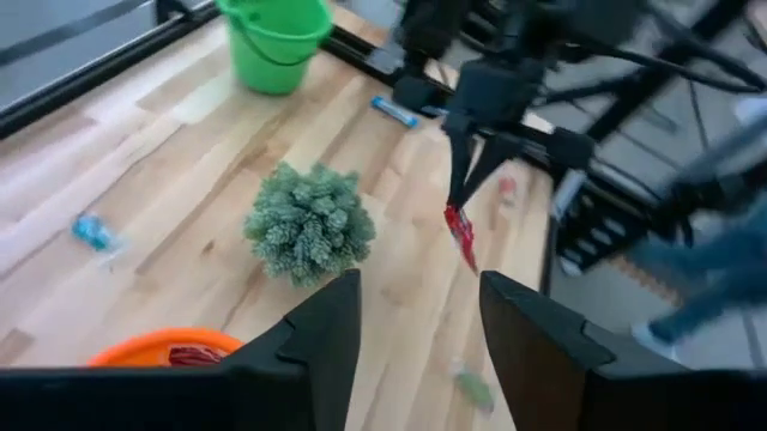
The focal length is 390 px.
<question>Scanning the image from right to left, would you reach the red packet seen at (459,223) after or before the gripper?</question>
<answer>before</answer>
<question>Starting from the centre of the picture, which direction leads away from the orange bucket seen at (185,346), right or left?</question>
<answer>right</answer>
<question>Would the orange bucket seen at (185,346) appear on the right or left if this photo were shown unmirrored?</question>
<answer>left</answer>
